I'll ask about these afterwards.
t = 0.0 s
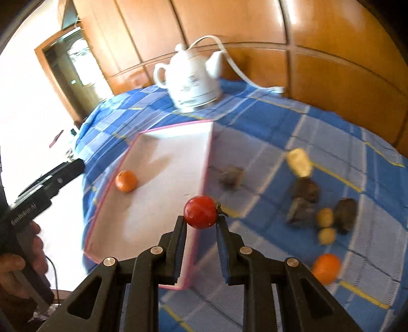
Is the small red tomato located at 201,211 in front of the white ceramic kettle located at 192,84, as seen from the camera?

Yes

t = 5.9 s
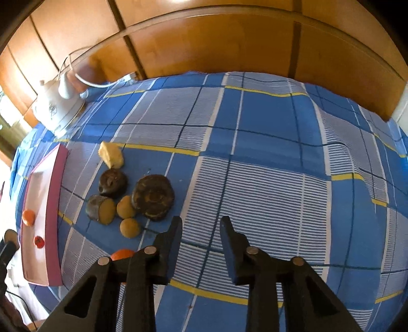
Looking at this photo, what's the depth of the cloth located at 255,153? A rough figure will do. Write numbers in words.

Nineteen centimetres

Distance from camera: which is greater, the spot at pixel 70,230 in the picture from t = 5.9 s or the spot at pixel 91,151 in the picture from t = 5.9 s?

The spot at pixel 91,151 in the picture from t = 5.9 s

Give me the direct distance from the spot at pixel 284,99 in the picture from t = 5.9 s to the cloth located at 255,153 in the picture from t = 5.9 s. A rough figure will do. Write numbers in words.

Fourteen centimetres

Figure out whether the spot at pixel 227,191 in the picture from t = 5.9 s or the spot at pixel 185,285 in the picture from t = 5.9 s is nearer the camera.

The spot at pixel 185,285 in the picture from t = 5.9 s

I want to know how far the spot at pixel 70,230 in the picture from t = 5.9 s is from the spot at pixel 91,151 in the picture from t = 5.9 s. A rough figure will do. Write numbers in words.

Fifteen centimetres

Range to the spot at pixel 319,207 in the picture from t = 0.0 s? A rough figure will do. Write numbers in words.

Eighteen centimetres

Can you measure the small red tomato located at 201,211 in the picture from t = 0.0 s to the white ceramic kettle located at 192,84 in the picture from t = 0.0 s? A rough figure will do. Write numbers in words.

Thirty-five centimetres

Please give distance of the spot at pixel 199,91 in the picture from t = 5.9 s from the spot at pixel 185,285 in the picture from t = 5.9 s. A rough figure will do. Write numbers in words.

Thirty centimetres

